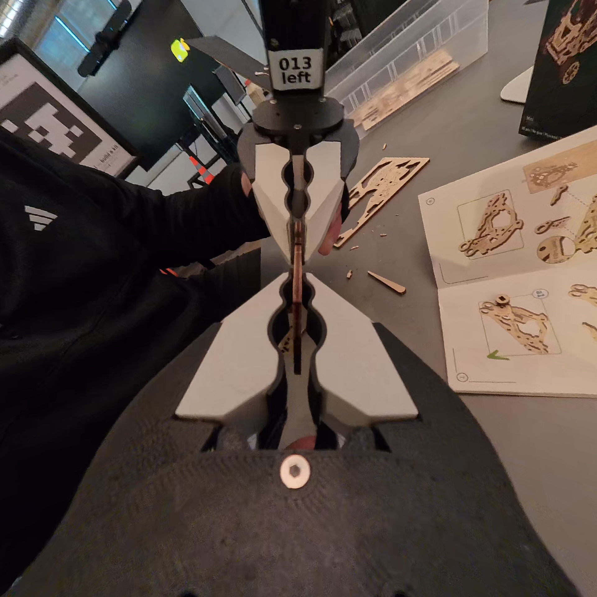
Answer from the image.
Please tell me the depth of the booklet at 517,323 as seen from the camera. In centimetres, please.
16.8 cm

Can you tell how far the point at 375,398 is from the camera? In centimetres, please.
6.8 cm

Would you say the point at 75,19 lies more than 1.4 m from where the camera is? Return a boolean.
True

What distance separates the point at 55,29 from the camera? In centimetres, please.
326.1 cm

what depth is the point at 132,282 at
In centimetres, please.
32.4 cm

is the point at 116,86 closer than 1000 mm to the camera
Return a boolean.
False

